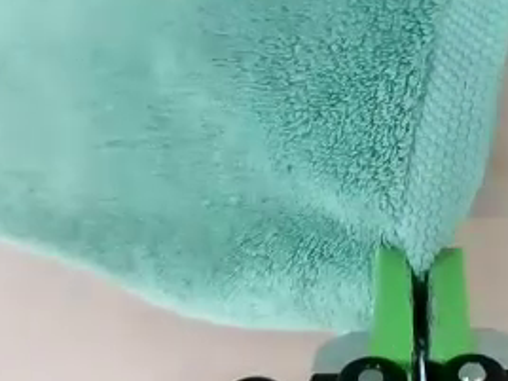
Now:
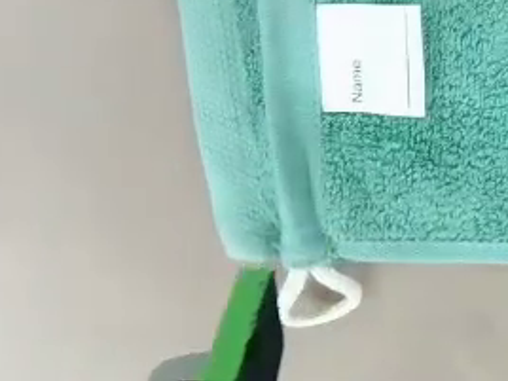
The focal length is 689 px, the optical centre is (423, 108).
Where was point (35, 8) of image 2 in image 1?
out of view
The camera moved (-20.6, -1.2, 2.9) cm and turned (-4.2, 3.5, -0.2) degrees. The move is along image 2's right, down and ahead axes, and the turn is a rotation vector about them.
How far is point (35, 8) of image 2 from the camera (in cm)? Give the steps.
Same point in image 1: out of view, so can't triangulate
Depth by eye ≈ 19.8 cm
